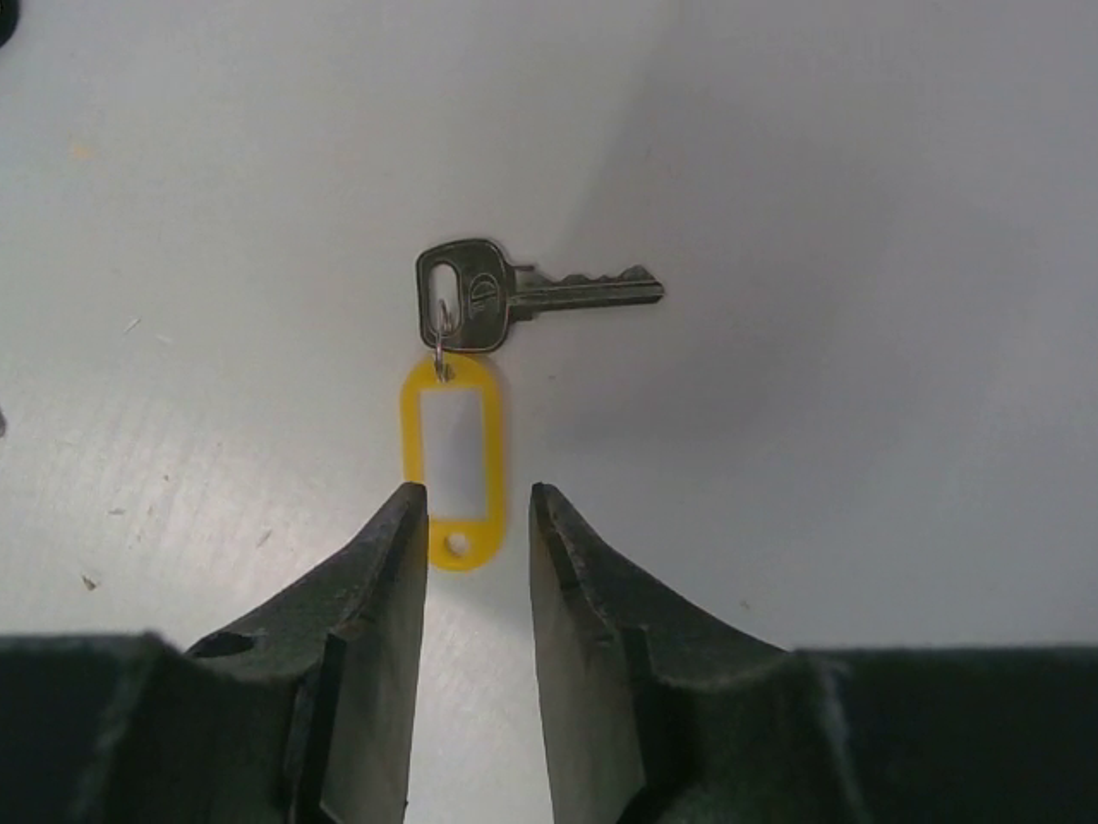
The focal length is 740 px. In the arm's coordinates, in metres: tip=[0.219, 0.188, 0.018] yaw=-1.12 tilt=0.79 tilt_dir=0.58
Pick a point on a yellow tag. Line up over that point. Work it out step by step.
Yellow tag: at (465, 541)
Spot straight below the gripper: (485, 481)
Gap right in the picture ≈ -0.005 m
Gap up in the picture ≈ -0.014 m
Picture right, in the arm's axes = (cos(yaw), sin(yaw)) = (cos(-1.12), sin(-1.12)) = (0.436, -0.900)
Picture up, in the arm's axes = (-sin(yaw), cos(yaw)) = (0.900, 0.436)
Move = gap right × picture right + gap up × picture up = -0.005 × (0.436, -0.900) + (-0.014) × (0.900, 0.436) = (-0.015, -0.002) m
New position = tip + move = (0.219, 0.188) + (-0.015, -0.002) = (0.204, 0.186) m
Distance to move = √((-0.015)² + (-0.002)²) = 0.015 m
Already lined up (within 0.02 m)? 0.015 < 0.02, so yes
